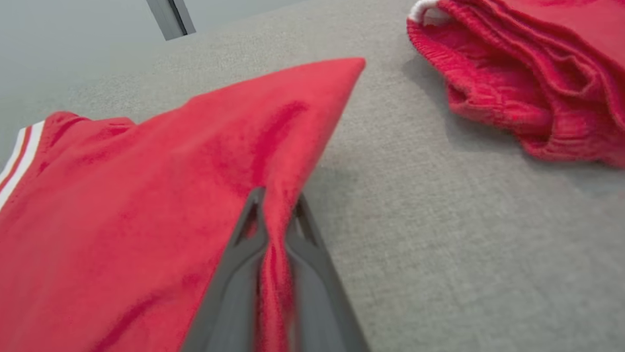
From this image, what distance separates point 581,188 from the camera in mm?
150

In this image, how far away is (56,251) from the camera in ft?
0.394

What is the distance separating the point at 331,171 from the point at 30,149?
182 mm

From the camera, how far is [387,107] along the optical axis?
200 mm

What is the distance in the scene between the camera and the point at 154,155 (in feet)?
0.480

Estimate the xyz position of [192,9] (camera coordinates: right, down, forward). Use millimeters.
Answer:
(-233, -323, 609)

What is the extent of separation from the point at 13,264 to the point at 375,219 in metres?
0.160

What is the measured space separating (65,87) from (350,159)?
31.2cm

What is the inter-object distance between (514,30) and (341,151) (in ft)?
0.321

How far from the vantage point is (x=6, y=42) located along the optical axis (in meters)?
0.555

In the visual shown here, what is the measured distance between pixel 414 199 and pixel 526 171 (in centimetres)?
5.3

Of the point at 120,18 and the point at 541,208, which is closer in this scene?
the point at 541,208

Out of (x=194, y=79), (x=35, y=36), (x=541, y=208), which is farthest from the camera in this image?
(x=35, y=36)

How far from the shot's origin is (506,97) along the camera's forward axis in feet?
0.519

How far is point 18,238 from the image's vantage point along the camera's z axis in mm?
132

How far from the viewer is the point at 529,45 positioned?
154mm

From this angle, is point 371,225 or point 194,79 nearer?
point 371,225

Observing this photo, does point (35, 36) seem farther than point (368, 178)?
Yes

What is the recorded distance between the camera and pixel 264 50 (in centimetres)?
27.6

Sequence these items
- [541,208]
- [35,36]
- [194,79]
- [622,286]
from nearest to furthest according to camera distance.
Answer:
[622,286] < [541,208] < [194,79] < [35,36]

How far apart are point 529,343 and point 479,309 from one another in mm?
18

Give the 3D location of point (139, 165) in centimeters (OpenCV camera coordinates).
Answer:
(-8.1, -0.5, 14.5)

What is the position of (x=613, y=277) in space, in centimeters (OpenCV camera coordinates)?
(11.0, 3.7, 12.5)
